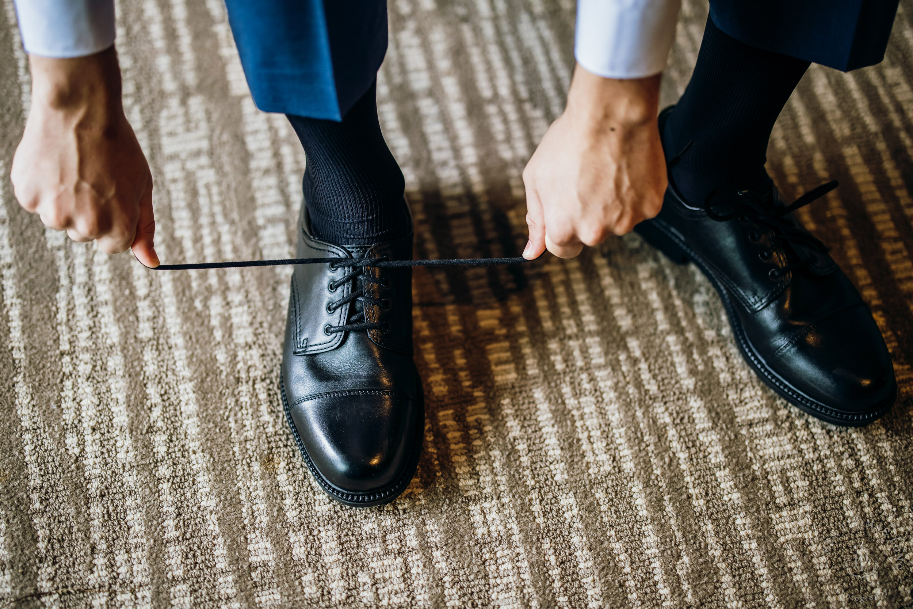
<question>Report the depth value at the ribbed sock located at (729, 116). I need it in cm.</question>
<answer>The ribbed sock located at (729, 116) is at a depth of 54.3 cm.</answer>
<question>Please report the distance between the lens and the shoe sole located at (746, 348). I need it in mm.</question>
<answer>The distance from the camera to the shoe sole located at (746, 348) is 596 mm.</answer>
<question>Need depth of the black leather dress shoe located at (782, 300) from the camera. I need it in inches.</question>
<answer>The estimated depth of the black leather dress shoe located at (782, 300) from the camera is 22.3 in.</answer>
